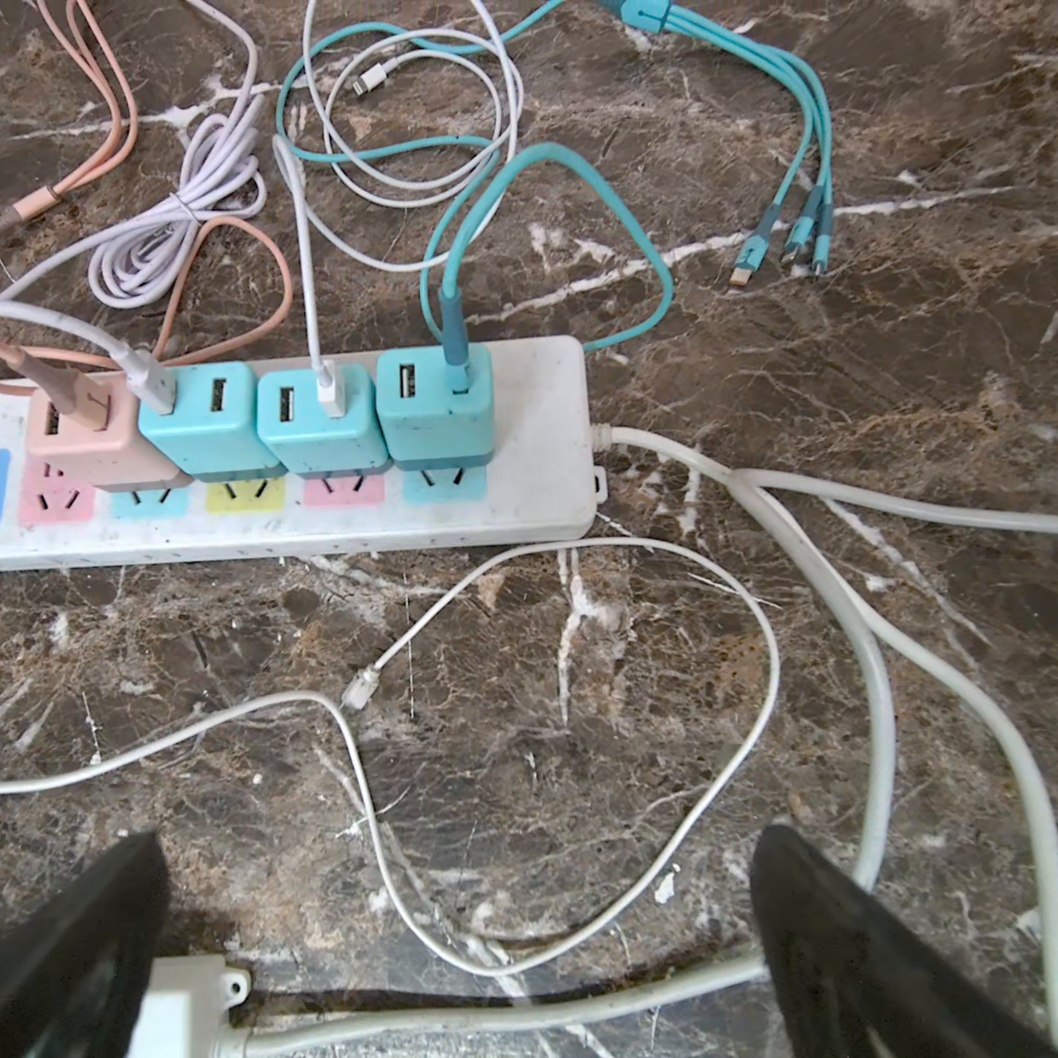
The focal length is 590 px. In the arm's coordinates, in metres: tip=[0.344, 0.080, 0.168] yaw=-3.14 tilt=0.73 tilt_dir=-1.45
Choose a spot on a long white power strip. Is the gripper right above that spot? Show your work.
Long white power strip: pixel (256, 523)
Where the gripper would land: (493, 756)
Offset right in the picture ~ -0.095 m
Offset up in the picture ~ 0.087 m
Picture right, in the arm's axes = (cos(yaw), sin(yaw)) = (cos(-3.14), sin(-3.14)) = (-1.000, -0.002)
Picture up, in the arm's axes = (-sin(yaw), cos(yaw)) = (0.002, -1.000)
Move = offset right * picture right + offset up * picture up = -0.095 * (-1.000, -0.002) + 0.087 * (0.002, -1.000) = (0.095, -0.087) m
Target = tip + move = (0.344, 0.080) + (0.095, -0.087) = (0.439, -0.007) m
Distance to move = sqrt(0.095**2 + (-0.087)**2) = 0.129 m
Lined up (within 0.02 m)? 0.129 >= 0.02, so no
